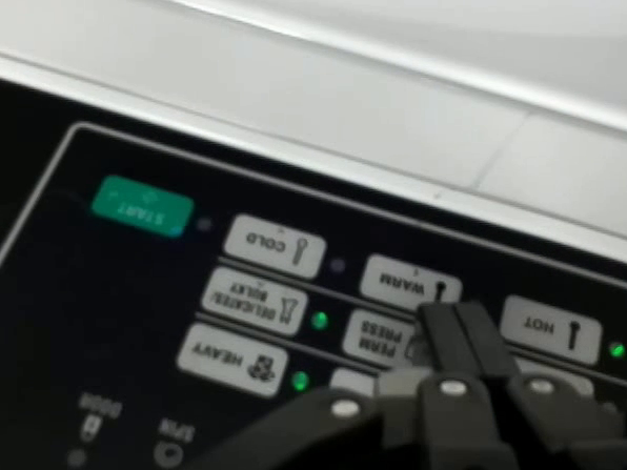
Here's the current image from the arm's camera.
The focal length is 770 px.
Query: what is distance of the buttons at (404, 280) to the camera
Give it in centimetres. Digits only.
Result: 18.7
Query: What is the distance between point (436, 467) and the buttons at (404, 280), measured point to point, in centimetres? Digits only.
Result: 9.2
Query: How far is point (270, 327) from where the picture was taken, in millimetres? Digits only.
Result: 176
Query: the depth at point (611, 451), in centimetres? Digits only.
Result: 10.2
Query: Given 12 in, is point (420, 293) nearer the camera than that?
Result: yes
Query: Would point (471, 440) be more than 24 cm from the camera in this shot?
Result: no
